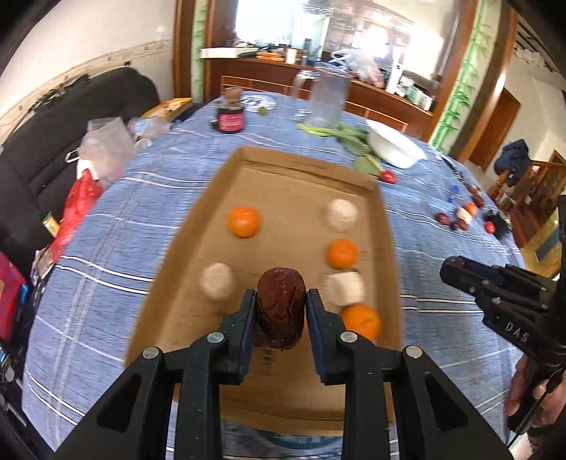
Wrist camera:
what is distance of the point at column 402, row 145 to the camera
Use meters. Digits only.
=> 0.423
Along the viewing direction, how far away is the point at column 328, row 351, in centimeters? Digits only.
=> 7.1
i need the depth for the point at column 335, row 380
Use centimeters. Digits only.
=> 6.2
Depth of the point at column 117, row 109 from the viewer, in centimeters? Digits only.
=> 68.2
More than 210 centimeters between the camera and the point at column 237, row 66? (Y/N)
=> N
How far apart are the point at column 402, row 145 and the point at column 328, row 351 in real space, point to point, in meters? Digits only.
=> 0.514
